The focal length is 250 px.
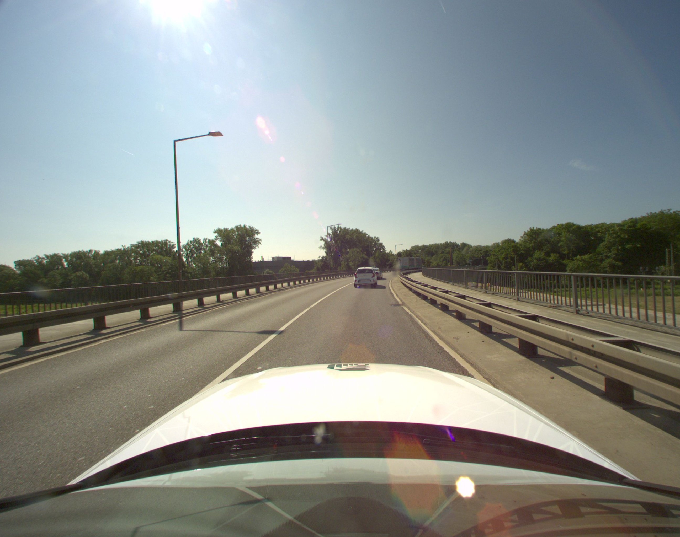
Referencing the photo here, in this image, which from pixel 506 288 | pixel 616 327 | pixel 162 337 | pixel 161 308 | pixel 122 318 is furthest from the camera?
pixel 161 308

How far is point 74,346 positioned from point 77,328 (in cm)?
212

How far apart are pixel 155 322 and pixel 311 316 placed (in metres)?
4.43

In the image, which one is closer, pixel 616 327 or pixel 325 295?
pixel 616 327

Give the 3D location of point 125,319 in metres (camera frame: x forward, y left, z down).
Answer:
(7.75, 6.70, 1.58)

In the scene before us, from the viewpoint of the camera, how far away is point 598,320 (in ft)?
18.0

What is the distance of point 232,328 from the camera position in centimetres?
654

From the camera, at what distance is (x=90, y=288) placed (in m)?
8.79

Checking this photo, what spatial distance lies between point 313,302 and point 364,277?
7.30m

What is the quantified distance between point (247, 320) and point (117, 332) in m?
2.96

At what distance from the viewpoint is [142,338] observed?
5858mm

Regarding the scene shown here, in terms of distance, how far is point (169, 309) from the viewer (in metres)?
9.52

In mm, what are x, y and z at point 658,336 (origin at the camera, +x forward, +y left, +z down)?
(4258, -5242, 1153)

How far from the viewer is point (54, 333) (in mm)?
6109

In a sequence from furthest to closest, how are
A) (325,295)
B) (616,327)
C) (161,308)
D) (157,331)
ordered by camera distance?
(325,295)
(161,308)
(157,331)
(616,327)

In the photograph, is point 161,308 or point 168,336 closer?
point 168,336

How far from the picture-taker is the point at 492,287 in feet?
34.0

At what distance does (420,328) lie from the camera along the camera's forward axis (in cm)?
616

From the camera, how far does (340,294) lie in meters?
14.3

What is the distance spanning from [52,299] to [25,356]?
4445 millimetres

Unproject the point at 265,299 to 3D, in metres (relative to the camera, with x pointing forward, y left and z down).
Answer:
(12.67, 3.97, 1.62)

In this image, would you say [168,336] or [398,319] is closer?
[168,336]

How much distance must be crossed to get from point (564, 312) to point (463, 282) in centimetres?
747
